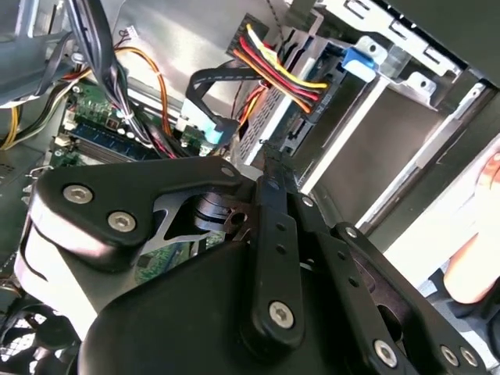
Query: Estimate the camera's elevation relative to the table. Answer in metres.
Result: It's 0.32 m up.
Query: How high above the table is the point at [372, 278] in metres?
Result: Its height is 0.25 m.
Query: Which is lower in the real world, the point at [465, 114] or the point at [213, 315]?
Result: The point at [465, 114] is lower.
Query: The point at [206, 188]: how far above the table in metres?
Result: It's 0.23 m up.
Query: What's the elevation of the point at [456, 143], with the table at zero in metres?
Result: Its height is 0.17 m.
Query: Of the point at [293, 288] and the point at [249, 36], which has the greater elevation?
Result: It's the point at [293, 288].
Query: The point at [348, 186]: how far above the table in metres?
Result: Its height is 0.10 m.
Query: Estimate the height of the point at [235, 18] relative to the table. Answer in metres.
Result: Its height is 0.00 m.
